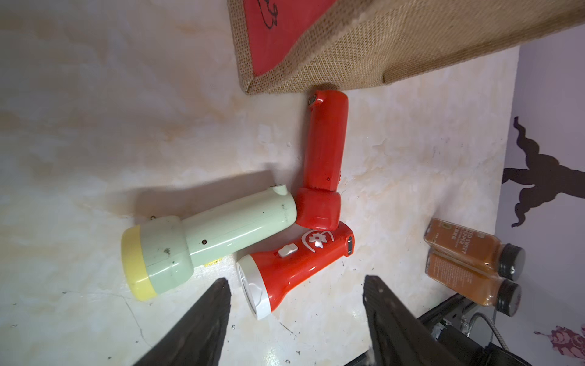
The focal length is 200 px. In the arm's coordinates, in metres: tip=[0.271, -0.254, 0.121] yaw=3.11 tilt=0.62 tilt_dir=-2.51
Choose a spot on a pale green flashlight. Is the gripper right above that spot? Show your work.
Pale green flashlight: at (227, 231)
Where the gripper would land: (249, 238)
Offset right in the picture ≈ -0.016 m
Offset up in the picture ≈ 0.007 m
Picture right, in the arm's axes = (cos(yaw), sin(yaw)) = (cos(3.11), sin(3.11)) = (-1.000, 0.032)
Picture up, in the arm's axes = (-sin(yaw), cos(yaw)) = (-0.032, -1.000)
Move = offset right × picture right + offset up × picture up = -0.016 × (-1.000, 0.032) + 0.007 × (-0.032, -1.000) = (0.016, -0.008) m
Goal = tip + move = (0.271, -0.254) + (0.016, -0.008) = (0.287, -0.262) m
Length of the move = √(0.016² + (-0.008)²) = 0.018 m
Lined up (within 0.02 m)? 0.018 < 0.02, so yes
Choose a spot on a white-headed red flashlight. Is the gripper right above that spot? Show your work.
White-headed red flashlight: at (294, 266)
Where the gripper would land: (249, 238)
Offset right in the picture ≈ 0.039 m
Offset up in the picture ≈ -0.032 m
Picture right, in the arm's axes = (cos(yaw), sin(yaw)) = (cos(3.11), sin(3.11)) = (-1.000, 0.032)
Picture up, in the arm's axes = (-sin(yaw), cos(yaw)) = (-0.032, -1.000)
Move = offset right × picture right + offset up × picture up = 0.039 × (-1.000, 0.032) + (-0.032) × (-0.032, -1.000) = (-0.038, 0.033) m
Goal = tip + move = (0.271, -0.254) + (-0.038, 0.033) = (0.233, -0.221) m
Length of the move = √((-0.038)² + 0.033²) = 0.050 m
Lined up (within 0.02 m)? 0.050 ≥ 0.02, so no
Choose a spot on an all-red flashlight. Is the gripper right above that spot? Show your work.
All-red flashlight: at (325, 148)
Where the gripper would land: (249, 238)
Offset right in the picture ≈ 0.073 m
Offset up in the picture ≈ 0.064 m
Picture right, in the arm's axes = (cos(yaw), sin(yaw)) = (cos(3.11), sin(3.11)) = (-1.000, 0.032)
Picture up, in the arm's axes = (-sin(yaw), cos(yaw)) = (-0.032, -1.000)
Move = offset right × picture right + offset up × picture up = 0.073 × (-1.000, 0.032) + 0.064 × (-0.032, -1.000) = (-0.075, -0.062) m
Goal = tip + move = (0.271, -0.254) + (-0.075, -0.062) = (0.196, -0.316) m
Length of the move = √((-0.075)² + (-0.062)²) = 0.097 m
Lined up (within 0.02 m)? 0.097 ≥ 0.02, so no
